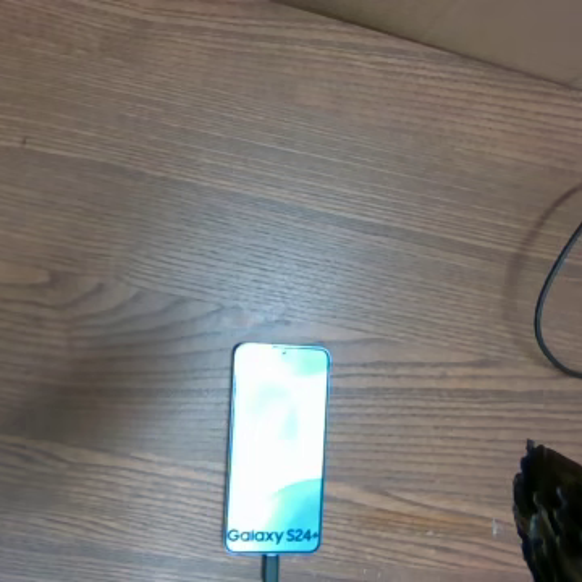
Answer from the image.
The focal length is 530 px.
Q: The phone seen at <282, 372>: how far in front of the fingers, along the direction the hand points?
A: 0.265 metres along the approach axis.
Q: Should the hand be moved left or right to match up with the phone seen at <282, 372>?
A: The phone seen at <282, 372>? right.
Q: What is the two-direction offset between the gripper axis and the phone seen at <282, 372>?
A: You'd move 0.037 metres to the right and 0.161 metres down.
